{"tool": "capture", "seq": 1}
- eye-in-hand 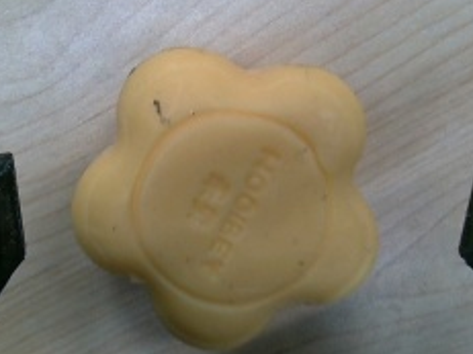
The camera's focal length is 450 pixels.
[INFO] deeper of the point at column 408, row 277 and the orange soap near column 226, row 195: point at column 408, row 277
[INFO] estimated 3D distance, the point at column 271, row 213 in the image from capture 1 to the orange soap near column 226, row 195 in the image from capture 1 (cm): 0.9
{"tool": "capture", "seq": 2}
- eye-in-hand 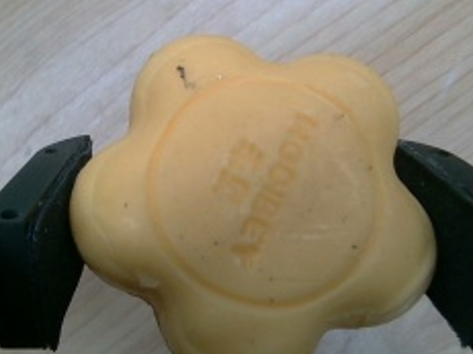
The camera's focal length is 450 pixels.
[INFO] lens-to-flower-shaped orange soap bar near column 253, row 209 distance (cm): 6.6
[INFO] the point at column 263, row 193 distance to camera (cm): 6.6
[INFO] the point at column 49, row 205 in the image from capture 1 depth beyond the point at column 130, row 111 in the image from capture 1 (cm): 3.3
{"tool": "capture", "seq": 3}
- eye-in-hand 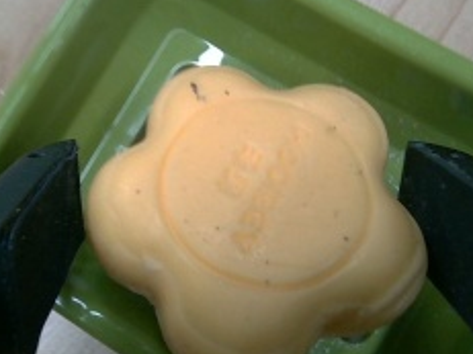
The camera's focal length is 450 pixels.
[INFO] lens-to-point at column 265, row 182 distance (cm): 7.0
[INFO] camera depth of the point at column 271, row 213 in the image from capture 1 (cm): 8.7
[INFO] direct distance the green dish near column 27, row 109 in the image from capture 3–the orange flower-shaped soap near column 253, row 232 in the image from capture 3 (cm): 6.3
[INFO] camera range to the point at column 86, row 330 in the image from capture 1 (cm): 12.5
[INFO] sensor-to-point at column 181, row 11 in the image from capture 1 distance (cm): 11.2
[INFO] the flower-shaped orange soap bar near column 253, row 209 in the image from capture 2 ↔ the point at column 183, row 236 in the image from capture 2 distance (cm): 1.1
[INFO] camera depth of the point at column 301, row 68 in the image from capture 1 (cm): 9.0
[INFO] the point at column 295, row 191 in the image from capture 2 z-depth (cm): 6.6
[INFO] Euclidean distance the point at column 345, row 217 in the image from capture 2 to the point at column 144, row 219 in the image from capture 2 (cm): 3.0
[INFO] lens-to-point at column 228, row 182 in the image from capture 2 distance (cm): 6.6
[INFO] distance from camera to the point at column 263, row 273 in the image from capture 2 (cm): 6.5
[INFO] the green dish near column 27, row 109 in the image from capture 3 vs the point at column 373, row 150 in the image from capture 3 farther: green dish near column 27, row 109 in the image from capture 3
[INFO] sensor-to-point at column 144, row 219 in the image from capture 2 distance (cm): 6.6
